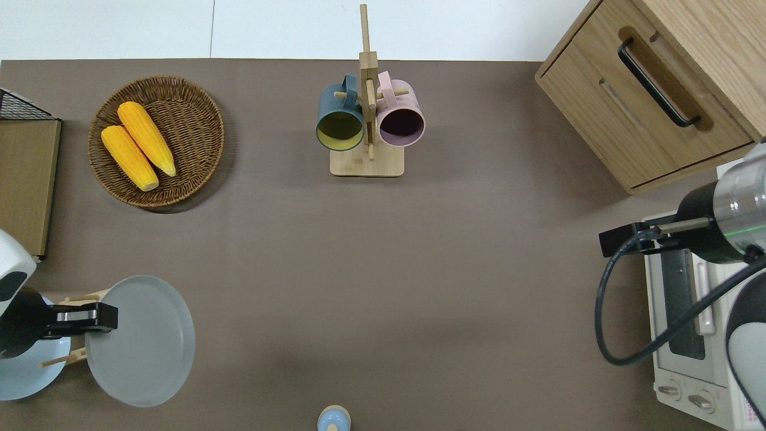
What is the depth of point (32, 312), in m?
0.422
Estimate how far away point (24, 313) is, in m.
0.413
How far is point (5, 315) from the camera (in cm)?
39.7
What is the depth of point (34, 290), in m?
0.443
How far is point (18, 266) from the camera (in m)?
0.374
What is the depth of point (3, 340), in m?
0.397
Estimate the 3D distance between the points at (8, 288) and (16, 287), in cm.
0.7
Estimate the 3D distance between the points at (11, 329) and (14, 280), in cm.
6.0
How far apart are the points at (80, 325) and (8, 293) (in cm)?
13.6
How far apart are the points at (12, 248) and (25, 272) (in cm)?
2.5
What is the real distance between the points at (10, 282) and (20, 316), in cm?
5.6
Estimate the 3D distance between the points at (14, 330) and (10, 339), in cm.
1.0
